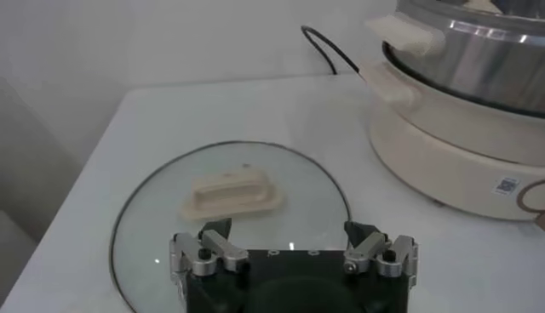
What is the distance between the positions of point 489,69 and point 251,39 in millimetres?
430

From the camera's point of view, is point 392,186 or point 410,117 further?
point 392,186

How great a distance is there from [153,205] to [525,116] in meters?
0.414

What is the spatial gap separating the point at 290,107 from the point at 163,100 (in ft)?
0.844

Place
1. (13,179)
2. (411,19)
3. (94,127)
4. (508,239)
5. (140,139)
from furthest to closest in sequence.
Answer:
1. (13,179)
2. (94,127)
3. (140,139)
4. (508,239)
5. (411,19)

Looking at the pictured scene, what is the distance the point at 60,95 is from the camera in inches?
22.87

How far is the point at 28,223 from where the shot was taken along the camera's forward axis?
0.786 metres

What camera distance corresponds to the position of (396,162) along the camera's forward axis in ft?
1.275

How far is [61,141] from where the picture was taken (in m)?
0.645

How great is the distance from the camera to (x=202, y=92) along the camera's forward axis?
1.927ft

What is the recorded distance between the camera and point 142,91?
0.592 m

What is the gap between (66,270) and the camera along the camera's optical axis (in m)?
0.304

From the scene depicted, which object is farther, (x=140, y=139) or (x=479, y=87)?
(x=140, y=139)

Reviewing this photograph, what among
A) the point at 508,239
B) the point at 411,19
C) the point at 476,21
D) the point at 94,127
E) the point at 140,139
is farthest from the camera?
the point at 94,127

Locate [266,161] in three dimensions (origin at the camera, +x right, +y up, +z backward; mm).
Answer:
(-11, -5, -422)

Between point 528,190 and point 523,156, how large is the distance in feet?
0.161

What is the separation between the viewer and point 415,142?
34.8 centimetres

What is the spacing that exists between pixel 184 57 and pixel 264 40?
0.168 meters

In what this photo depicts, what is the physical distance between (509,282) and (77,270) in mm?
462

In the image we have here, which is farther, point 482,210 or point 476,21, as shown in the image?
point 482,210

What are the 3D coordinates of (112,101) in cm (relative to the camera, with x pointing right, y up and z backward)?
(-35.1, 12.2, -60.6)

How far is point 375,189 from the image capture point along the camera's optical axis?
1.277 ft

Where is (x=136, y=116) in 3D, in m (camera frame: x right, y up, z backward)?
(-0.257, 0.076, -0.522)
